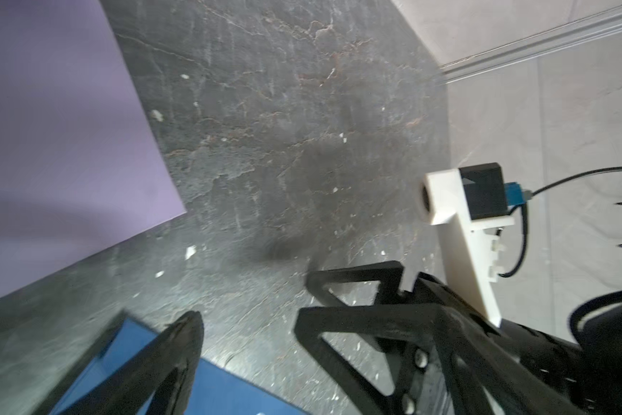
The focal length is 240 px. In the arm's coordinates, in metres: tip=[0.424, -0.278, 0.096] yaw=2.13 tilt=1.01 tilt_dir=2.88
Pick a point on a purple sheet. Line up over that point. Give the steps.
Purple sheet: at (73, 185)
Spot straight below the gripper: (223, 293)
Error right in the image ≈ -0.068 m
Error up in the image ≈ 0.051 m
Image right, in the arm's axes = (cos(yaw), sin(yaw)) = (cos(2.13), sin(2.13)) = (-0.531, 0.848)
Image up, in the arm's axes = (-sin(yaw), cos(yaw)) = (-0.848, -0.531)
Move = error right × image right + error up × image up = -0.068 × (-0.531, 0.848) + 0.051 × (-0.848, -0.531) = (-0.007, -0.085) m
Target = tip + move = (0.424, -0.278) + (-0.007, -0.085) = (0.417, -0.363) m
Distance to move = √((-0.007)² + (-0.085)²) = 0.085 m
Already lined up (within 0.02 m)? 0.085 ≥ 0.02, so no
